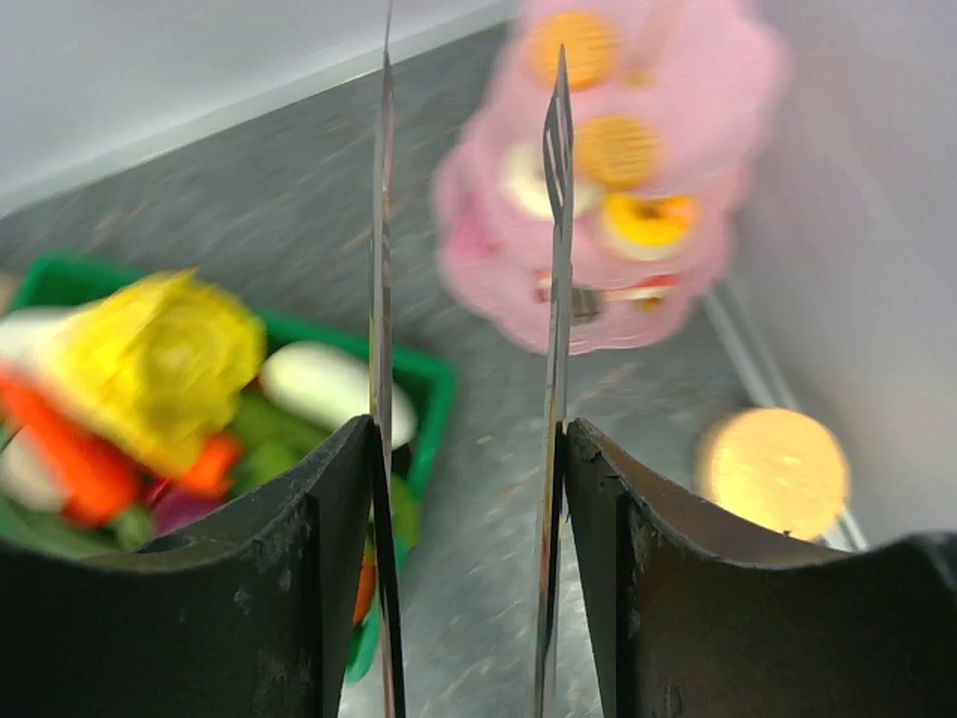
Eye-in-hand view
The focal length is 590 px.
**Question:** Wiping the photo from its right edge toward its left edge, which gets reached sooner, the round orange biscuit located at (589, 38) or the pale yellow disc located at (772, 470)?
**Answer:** the pale yellow disc

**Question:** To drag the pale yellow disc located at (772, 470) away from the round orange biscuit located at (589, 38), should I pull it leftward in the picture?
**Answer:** no

